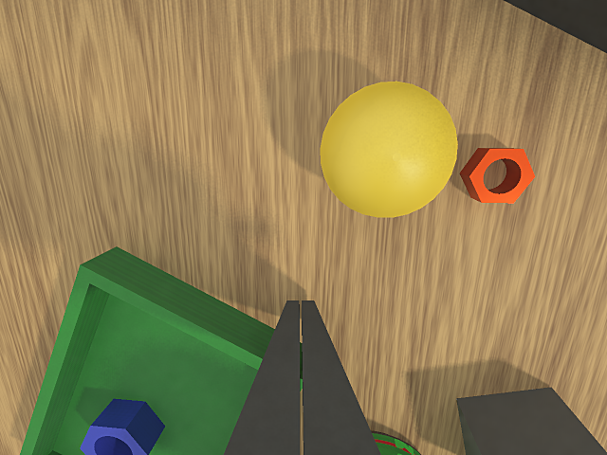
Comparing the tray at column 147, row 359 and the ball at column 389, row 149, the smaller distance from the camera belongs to the ball.
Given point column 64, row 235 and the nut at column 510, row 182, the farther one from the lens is point column 64, row 235.
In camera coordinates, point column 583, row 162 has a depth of 11.7 cm.
